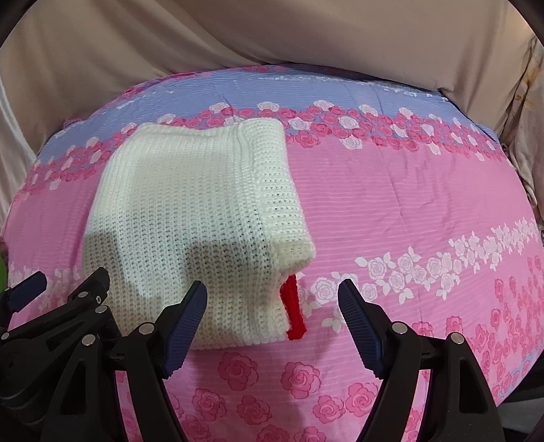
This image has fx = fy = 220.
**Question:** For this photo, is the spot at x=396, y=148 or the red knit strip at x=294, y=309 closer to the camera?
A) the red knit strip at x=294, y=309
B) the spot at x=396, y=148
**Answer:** A

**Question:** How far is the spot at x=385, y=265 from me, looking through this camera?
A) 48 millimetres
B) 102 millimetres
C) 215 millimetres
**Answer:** C

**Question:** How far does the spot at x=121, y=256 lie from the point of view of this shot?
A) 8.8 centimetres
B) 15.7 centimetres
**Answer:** B

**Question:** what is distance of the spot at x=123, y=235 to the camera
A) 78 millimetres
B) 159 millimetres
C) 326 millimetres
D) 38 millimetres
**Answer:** B

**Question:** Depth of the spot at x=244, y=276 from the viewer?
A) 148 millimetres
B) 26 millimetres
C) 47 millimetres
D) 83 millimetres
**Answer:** A

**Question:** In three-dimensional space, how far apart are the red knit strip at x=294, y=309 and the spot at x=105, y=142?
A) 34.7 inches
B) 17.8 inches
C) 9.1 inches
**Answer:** B

